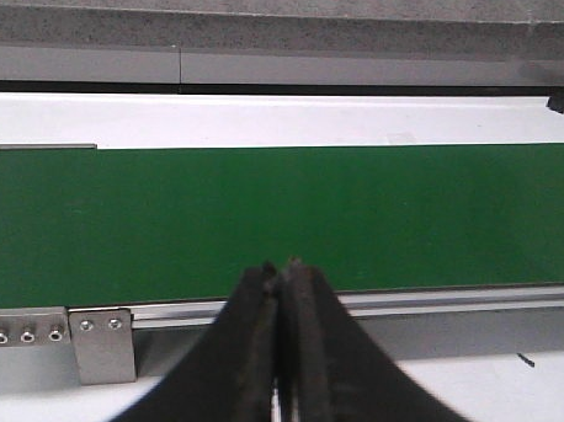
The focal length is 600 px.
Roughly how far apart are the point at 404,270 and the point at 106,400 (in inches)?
7.90

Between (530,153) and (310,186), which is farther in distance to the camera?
(530,153)

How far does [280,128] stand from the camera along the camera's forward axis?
61.7cm

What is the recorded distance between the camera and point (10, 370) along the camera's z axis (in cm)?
39.0

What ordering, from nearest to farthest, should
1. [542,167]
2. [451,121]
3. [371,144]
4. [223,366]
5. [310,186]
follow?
[223,366] < [310,186] < [542,167] < [371,144] < [451,121]

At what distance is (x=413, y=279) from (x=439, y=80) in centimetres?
37.5

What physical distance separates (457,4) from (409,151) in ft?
0.874

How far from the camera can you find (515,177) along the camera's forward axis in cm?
47.0

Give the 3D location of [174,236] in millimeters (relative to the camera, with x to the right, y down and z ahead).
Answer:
(-70, 17, 393)

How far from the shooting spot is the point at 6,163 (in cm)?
43.3

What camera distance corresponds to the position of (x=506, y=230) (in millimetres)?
422

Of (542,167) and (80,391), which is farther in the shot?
(542,167)

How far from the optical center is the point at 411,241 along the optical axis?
406 mm

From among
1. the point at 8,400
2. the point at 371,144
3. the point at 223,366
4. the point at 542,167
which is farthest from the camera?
the point at 371,144

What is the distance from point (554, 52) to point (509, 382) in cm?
41.2

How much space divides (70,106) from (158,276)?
322 millimetres

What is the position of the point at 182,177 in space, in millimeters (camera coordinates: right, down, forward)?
(-72, -24, 439)

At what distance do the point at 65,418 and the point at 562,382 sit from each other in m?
0.319

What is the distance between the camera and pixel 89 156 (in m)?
0.448

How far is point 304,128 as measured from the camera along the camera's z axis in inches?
24.45

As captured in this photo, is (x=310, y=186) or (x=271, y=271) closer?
(x=271, y=271)

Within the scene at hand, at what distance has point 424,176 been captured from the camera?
463 mm

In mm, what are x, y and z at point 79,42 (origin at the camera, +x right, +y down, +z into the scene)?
(-203, -169, 596)
